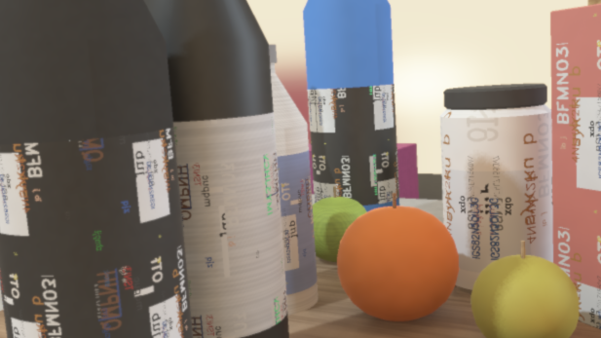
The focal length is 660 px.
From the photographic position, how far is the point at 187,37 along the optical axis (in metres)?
0.308

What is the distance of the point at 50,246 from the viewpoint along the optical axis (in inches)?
9.58

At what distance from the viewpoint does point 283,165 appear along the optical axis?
1.494 ft

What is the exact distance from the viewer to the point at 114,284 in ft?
0.819

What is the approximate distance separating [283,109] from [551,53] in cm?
18.0

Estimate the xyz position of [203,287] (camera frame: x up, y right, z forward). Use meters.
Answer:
(-0.059, -0.048, 0.323)

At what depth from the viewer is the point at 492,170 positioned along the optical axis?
0.457m

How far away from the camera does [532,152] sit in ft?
1.493

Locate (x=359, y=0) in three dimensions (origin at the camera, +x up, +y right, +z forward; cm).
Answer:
(15.8, 5.6, 61.5)

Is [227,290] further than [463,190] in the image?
No

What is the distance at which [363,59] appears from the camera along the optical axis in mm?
621

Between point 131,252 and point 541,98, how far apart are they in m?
0.323

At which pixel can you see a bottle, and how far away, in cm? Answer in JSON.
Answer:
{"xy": [351, 78], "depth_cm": 62.2}

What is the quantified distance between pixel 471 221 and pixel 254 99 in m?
0.217

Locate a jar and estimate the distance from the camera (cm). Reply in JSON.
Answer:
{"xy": [497, 174], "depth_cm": 45.6}

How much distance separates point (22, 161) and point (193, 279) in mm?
112

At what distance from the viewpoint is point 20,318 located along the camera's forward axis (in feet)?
0.830
